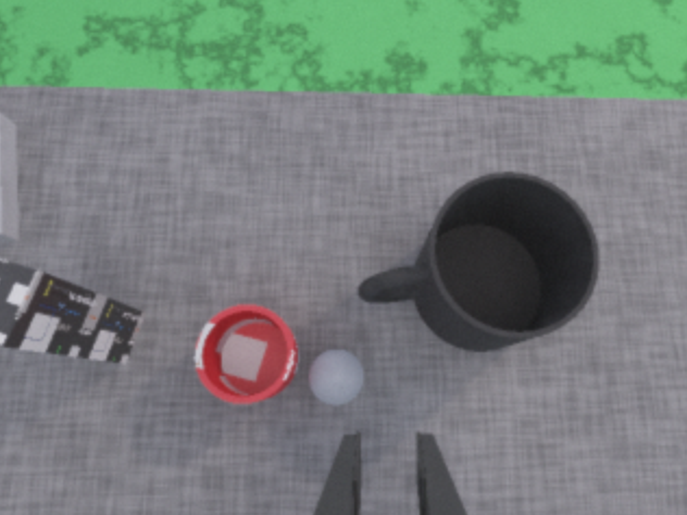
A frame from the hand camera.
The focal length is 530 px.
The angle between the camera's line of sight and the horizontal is 75 deg.
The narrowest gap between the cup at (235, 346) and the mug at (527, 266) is 0.043 meters.
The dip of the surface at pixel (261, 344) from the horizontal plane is 0 deg.
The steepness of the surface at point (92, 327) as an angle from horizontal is 90 deg.
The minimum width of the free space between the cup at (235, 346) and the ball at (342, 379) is 0.009 meters.
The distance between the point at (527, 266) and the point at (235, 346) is 0.194 meters.
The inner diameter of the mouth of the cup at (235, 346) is 0.047 meters.
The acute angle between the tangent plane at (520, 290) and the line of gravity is 90 deg.
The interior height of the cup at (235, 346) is 0.039 meters.
